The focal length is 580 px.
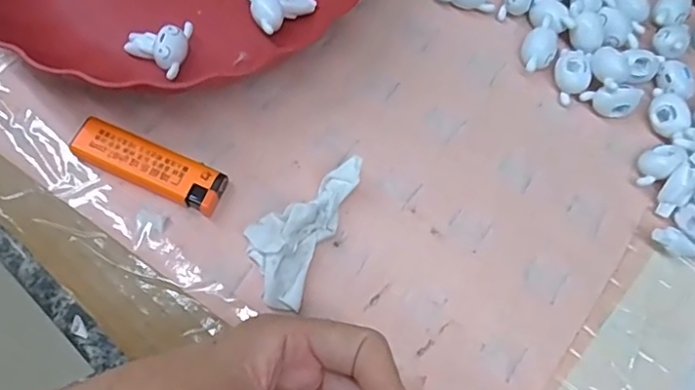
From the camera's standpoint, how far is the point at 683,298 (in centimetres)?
30.0

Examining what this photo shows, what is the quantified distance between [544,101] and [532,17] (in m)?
0.05

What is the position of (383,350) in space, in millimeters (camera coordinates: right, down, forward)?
(14, 62, 232)

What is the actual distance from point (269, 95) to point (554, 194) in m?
0.16

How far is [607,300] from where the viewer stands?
0.30 meters

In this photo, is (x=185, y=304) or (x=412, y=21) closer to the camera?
(x=185, y=304)

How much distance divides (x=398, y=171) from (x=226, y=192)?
9.2 centimetres

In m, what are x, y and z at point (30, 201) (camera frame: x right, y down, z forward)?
(-0.164, 0.003, 0.291)

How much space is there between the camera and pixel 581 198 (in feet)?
1.03

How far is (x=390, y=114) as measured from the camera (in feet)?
1.06

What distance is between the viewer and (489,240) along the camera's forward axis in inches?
11.89

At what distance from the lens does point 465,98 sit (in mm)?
329

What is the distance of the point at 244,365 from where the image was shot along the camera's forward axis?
0.721 feet

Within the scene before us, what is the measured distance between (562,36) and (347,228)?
0.563 feet

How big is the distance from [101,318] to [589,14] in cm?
31.0

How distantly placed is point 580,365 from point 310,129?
180mm

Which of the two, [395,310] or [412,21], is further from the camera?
[412,21]

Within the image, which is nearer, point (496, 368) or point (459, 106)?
point (496, 368)

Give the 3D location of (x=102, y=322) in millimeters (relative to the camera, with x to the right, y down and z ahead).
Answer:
(-120, 62, 277)

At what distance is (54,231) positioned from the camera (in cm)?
28.8

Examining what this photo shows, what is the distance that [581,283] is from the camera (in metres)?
0.30
